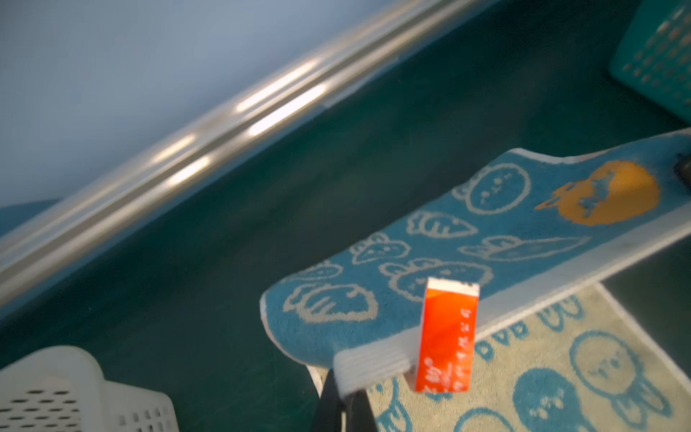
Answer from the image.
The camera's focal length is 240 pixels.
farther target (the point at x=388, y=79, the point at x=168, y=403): The point at x=388, y=79
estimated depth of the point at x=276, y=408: 21.1 cm
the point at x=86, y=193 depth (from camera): 23.4 cm
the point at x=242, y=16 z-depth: 20.4 cm
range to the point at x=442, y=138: 28.5 cm
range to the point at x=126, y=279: 26.6 cm
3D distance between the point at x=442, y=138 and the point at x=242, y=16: 22.8 cm
